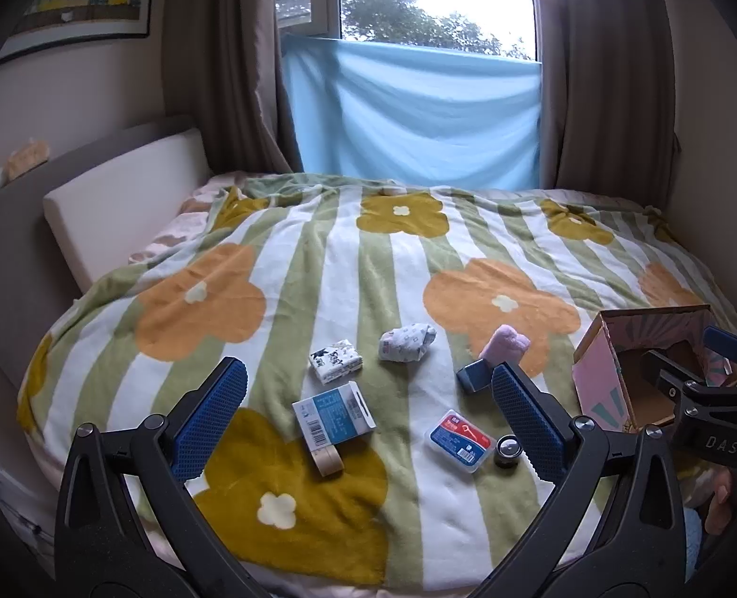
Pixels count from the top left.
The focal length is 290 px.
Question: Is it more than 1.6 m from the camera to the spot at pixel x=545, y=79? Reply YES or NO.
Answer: NO

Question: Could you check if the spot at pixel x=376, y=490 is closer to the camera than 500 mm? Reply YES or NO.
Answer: YES

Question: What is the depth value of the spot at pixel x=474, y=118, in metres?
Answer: The spot at pixel x=474, y=118 sits about 0.972 m away.

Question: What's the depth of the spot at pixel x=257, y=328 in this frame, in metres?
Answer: That's 0.448 m.

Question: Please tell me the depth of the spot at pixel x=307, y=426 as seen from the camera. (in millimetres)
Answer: Somewhere near 323 mm.

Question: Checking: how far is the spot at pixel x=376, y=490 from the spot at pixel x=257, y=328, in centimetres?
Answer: 30.5 cm

